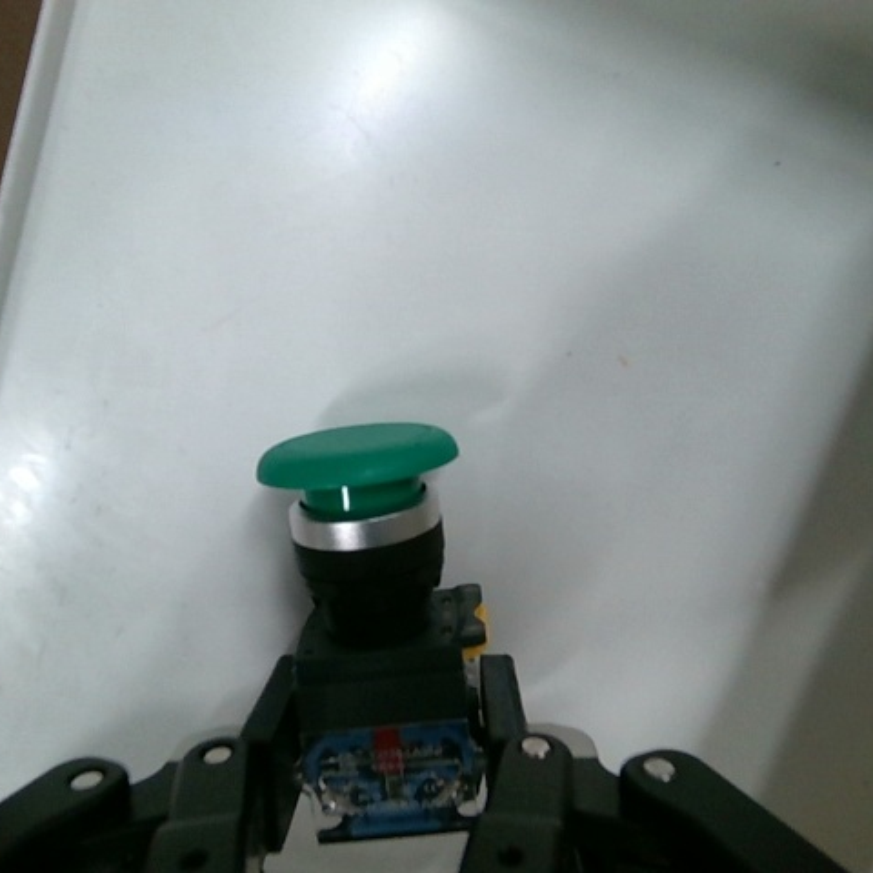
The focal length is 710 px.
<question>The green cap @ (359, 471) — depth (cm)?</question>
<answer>about 12.7 cm</answer>
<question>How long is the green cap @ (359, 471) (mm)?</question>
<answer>about 34 mm</answer>
